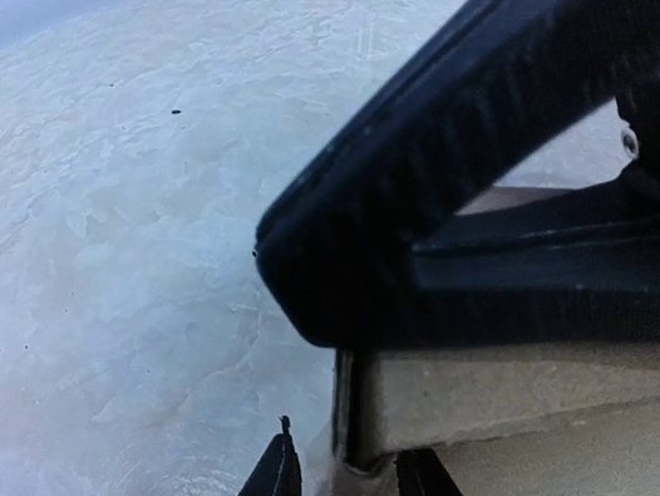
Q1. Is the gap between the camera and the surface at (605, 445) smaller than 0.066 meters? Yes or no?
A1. no

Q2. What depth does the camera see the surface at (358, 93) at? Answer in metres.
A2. The camera is separated from the surface at (358, 93) by 0.273 meters.

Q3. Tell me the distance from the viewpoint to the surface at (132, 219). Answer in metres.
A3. The camera is separated from the surface at (132, 219) by 0.195 meters.

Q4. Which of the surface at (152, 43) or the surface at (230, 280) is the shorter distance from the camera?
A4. Between the surface at (152, 43) and the surface at (230, 280), the one that comes first in depth is the surface at (230, 280).

